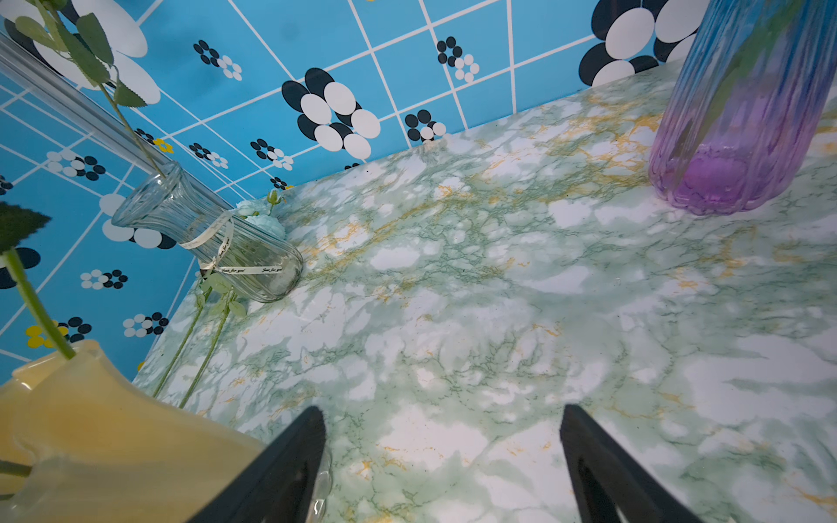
- How far forward along the gripper's axis does the yellow vase at pixel 126,458 sit relative to the gripper's fingertips (centimetres)? Format: JSON
- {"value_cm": 3.8}
- Looking at the image, how far left or right of the fingertips is the yellow vase at pixel 126,458 (centimetres)? Format: JSON Positive means right.
- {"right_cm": -17.9}
- Along the tool's up/down axis, how far is the yellow vase at pixel 126,458 from the gripper's pointing line (centimetres)? Format: JSON Count down as positive.
- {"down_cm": 8.5}
